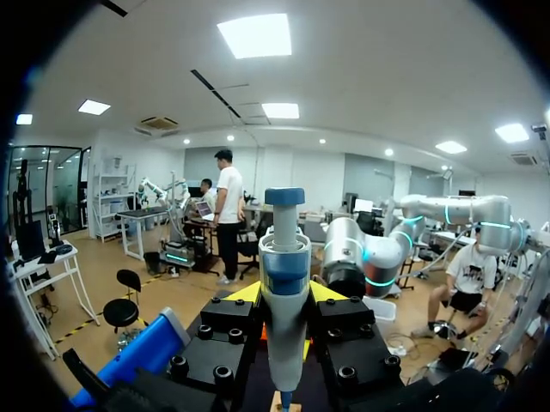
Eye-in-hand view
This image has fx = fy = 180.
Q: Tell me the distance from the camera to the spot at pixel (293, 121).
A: It's 3.34 metres away.
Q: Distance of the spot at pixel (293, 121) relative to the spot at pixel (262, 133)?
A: The distance is about 0.93 metres.
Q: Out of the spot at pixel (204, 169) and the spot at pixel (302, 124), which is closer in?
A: The spot at pixel (302, 124) is nearer.
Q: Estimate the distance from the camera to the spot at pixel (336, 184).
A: Depth: 5.23 metres.
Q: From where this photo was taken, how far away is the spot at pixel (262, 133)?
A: I'd estimate 3.97 metres.
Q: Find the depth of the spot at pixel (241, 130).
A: Roughly 3.76 metres.
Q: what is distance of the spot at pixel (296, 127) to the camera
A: 3.50 metres or so.
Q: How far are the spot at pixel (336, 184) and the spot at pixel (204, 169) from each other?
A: Somewhere around 4.26 metres.
